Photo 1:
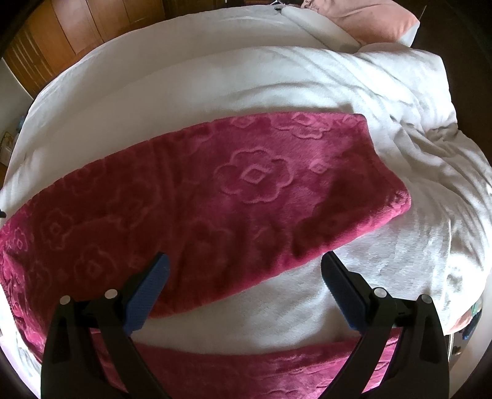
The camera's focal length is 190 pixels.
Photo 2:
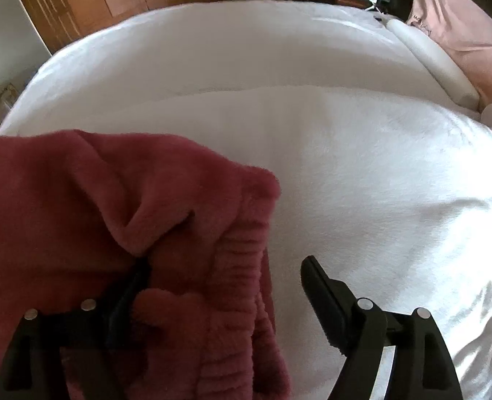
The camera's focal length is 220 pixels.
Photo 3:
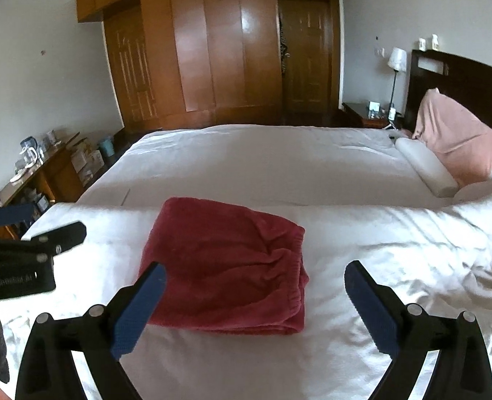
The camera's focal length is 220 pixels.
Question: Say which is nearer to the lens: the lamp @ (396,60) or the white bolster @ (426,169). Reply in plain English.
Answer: The white bolster.

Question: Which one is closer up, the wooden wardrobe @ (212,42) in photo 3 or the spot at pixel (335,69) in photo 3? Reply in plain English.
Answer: The wooden wardrobe @ (212,42) in photo 3 is nearer the lens.

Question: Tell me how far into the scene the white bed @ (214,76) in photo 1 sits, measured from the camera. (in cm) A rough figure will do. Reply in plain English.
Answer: Close to 25cm.

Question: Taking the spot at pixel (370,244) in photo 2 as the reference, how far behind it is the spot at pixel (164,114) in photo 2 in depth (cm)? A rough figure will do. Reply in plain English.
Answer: 4cm, approximately.

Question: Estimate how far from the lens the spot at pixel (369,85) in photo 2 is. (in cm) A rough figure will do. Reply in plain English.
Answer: 18cm, roughly.

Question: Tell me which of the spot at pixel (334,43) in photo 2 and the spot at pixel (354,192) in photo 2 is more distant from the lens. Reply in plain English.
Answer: The spot at pixel (334,43) in photo 2 is further away.

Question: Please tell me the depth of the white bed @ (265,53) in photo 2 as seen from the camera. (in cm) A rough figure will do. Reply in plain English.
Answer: Depth: 20cm.

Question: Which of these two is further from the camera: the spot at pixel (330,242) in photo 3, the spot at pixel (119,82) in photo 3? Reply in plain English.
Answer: The spot at pixel (119,82) in photo 3 is the farther one.

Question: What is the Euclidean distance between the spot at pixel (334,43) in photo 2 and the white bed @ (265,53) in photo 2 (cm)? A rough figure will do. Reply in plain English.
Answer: Just about 10cm.

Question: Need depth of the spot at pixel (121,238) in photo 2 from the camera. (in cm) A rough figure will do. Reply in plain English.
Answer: It's about 8cm away.

